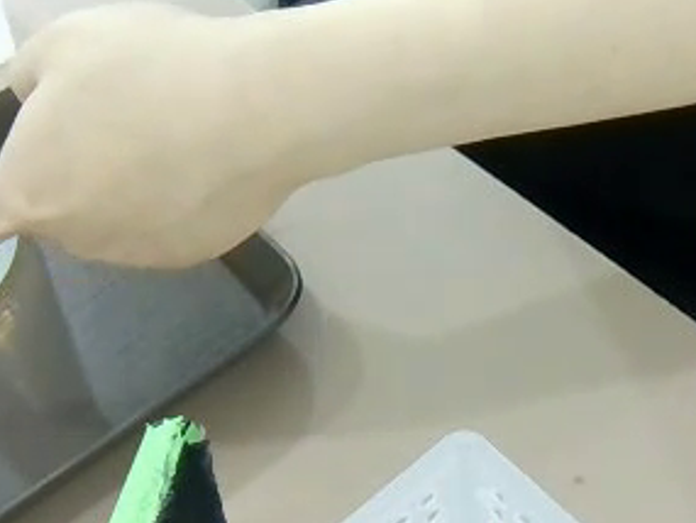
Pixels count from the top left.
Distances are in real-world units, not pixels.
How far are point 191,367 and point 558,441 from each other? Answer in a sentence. Taking depth into account, point 191,367 and point 558,441 are 17.0 cm apart.
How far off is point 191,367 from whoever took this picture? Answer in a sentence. Relative to the camera, point 191,367 sits at a depth of 40.7 cm.
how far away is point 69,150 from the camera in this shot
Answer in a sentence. Measured from the camera, point 69,150 is 26.1 cm away.
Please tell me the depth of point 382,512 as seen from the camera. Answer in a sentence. Point 382,512 appears at a camera distance of 27.0 cm.
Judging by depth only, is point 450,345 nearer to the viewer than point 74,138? No
